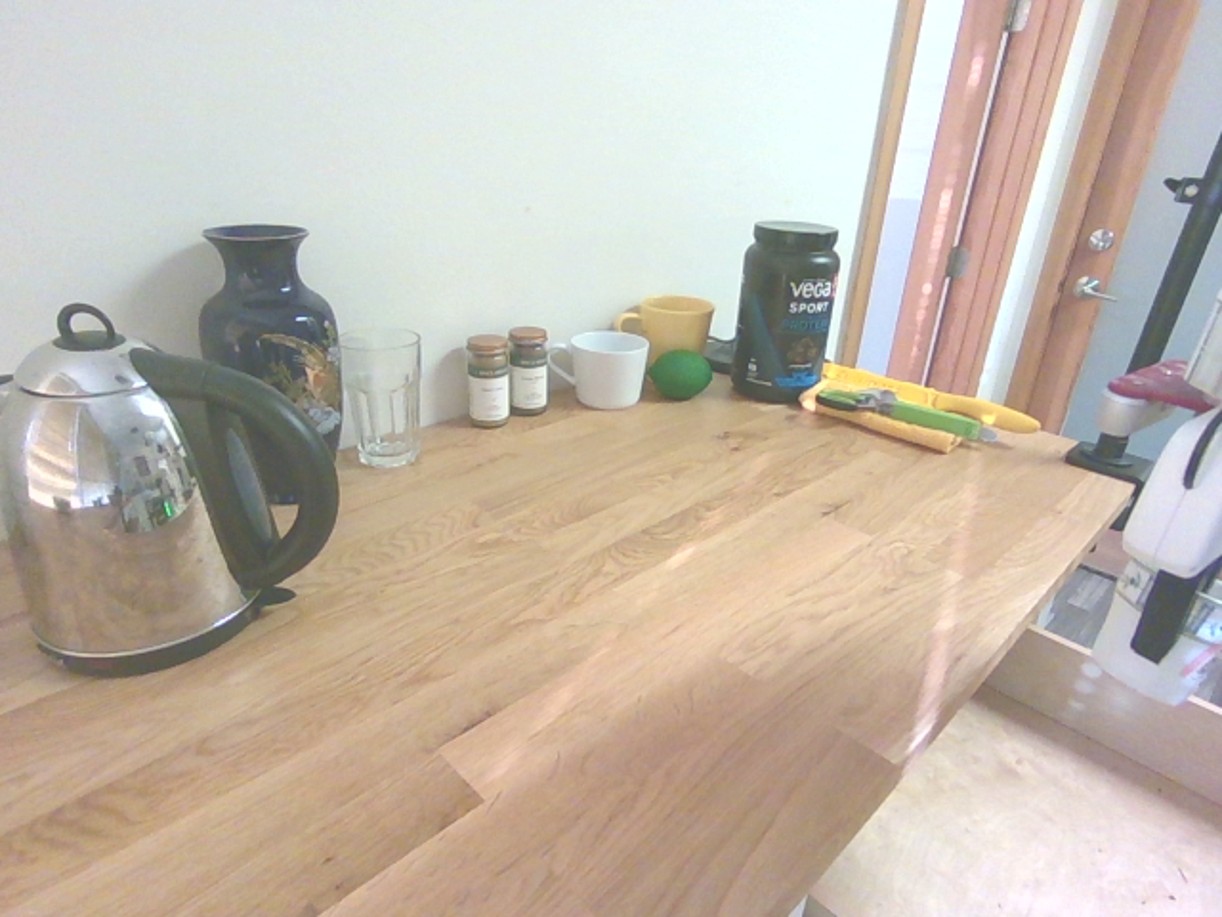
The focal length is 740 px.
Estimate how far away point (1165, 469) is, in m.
0.367
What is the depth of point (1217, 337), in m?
0.392
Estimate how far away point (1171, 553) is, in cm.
36.9
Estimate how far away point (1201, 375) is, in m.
0.400
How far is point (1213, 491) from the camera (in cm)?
35.3
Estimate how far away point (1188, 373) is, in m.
0.414
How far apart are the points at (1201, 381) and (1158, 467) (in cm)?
7.2
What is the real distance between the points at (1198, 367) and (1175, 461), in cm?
7.8
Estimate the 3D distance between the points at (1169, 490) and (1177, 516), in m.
0.014
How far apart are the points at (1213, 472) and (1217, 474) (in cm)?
0.2
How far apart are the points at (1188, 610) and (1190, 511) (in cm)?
12.3
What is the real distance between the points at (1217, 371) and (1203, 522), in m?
0.091
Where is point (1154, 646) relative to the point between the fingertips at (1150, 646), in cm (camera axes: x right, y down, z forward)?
-0.4, -0.2, -0.9
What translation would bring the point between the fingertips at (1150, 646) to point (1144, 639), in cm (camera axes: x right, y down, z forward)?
-0.8, -0.6, -0.6
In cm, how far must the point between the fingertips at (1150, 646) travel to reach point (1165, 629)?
2.5
